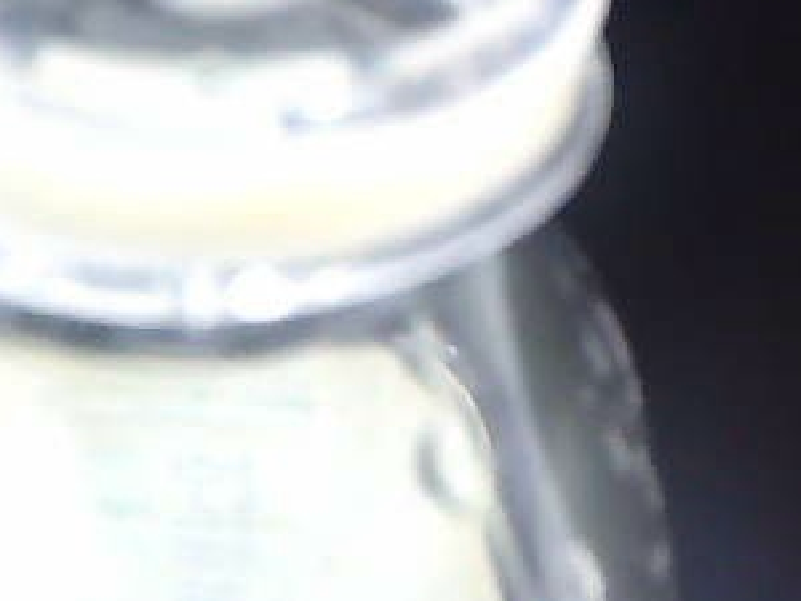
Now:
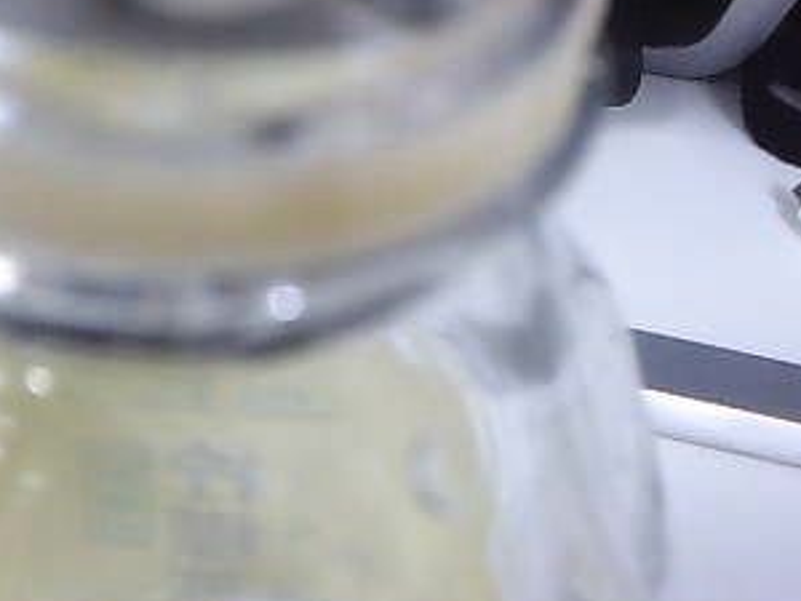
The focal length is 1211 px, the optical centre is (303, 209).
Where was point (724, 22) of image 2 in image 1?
out of view
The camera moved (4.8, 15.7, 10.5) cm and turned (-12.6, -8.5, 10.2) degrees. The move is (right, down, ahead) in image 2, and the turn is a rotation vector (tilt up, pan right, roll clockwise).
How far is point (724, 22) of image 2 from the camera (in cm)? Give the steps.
In image 1: out of view, so can't triangulate
Depth ≈ 27.9 cm
